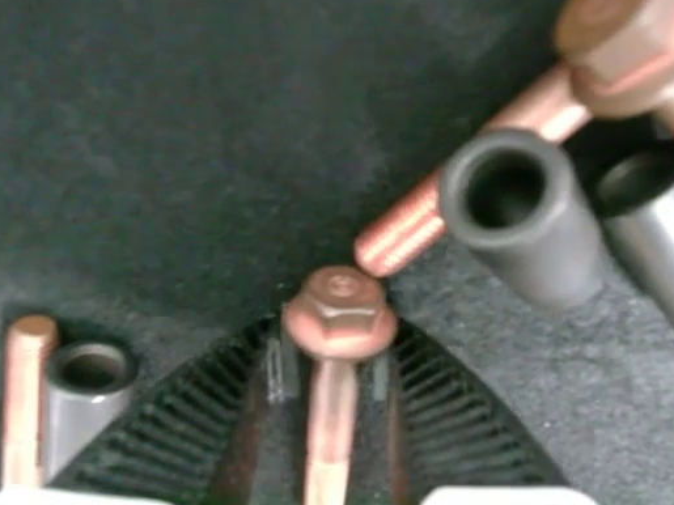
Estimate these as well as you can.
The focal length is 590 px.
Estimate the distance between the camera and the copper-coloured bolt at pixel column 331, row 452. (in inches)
about 4.9 inches
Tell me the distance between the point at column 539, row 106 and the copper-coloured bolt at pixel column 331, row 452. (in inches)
about 3.2 inches
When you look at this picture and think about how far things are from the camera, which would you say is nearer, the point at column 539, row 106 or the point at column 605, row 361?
the point at column 539, row 106
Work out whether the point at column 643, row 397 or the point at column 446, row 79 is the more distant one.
the point at column 643, row 397
